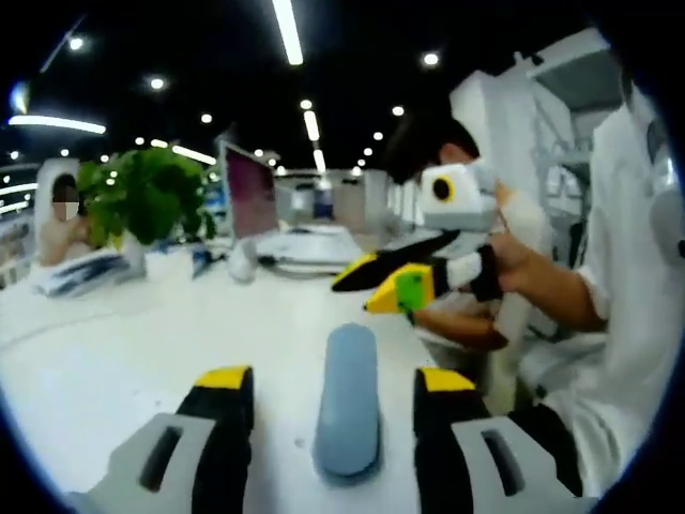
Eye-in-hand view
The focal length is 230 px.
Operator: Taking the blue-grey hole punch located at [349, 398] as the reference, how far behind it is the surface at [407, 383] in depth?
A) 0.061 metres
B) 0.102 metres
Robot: A) 0.061 metres
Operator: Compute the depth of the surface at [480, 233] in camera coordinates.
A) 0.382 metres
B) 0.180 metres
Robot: B) 0.180 metres
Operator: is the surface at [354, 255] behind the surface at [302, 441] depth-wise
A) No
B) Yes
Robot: B) Yes
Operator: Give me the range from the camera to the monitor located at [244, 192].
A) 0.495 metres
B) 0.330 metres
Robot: A) 0.495 metres
